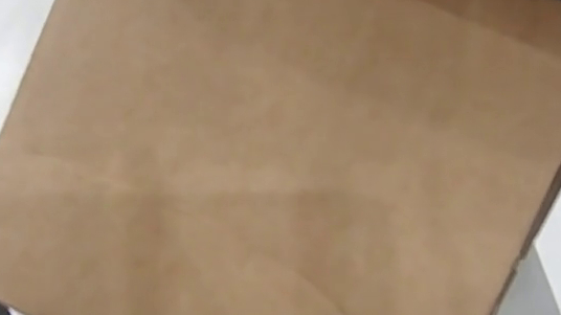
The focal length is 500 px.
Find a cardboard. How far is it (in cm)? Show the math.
Position in the image: (311, 92)
Opposite edges: (48, 22), (533, 234)
Size in pixels = sqrt((533 - 48)^2 + (234 - 22)^2) = 529 px
True size: about 8.2 cm
Distance from the camera = focal length * true size / size in pixels = 500 * 8.2 / 529 = 7.8 cm
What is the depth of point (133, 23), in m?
0.077
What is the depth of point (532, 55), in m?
0.073
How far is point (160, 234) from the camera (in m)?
0.078
